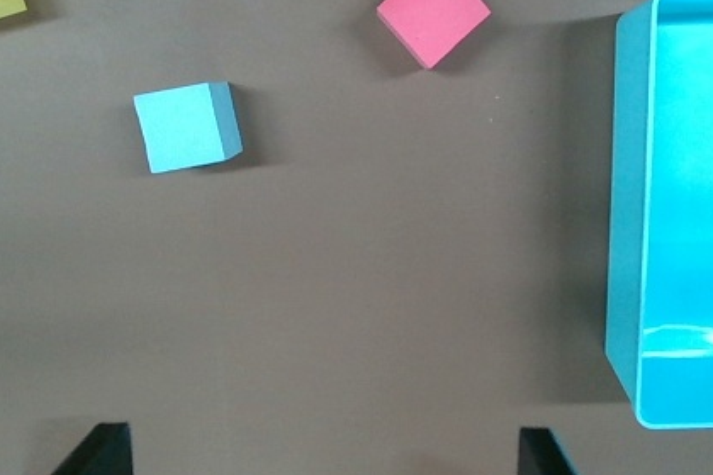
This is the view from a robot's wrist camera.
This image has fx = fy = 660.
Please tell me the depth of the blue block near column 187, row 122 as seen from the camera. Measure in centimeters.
48.0 centimeters

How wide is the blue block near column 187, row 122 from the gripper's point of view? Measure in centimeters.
7.3 centimeters

